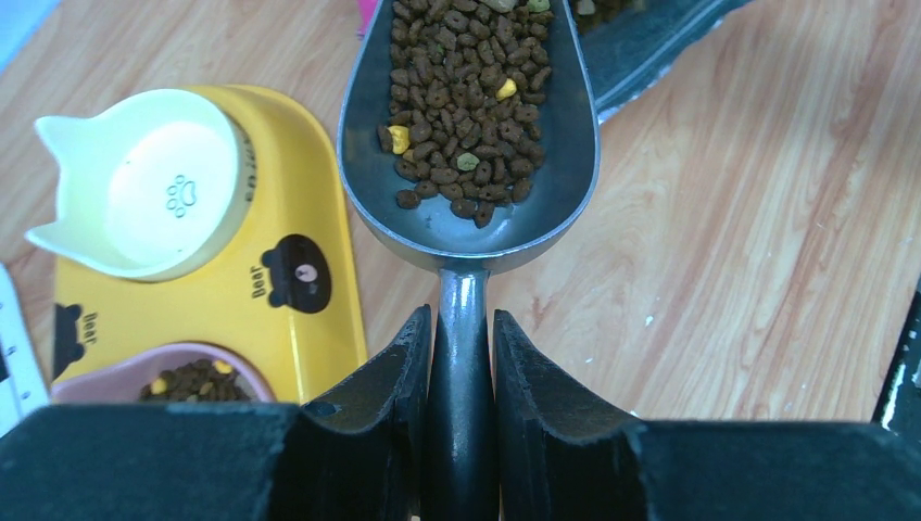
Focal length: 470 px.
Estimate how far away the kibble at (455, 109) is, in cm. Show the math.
True span ≈ 5.5 cm
Edges: (390, 104), (539, 116)
Span in pixels = √((539 − 390)² + (116 − 104)²) = 149 px
Distance from the camera = focal length × true span / span in pixels = 470 × 5.5 / 149 = 17.3 cm
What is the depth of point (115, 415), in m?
0.03
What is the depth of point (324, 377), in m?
0.28
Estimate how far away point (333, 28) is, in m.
0.38
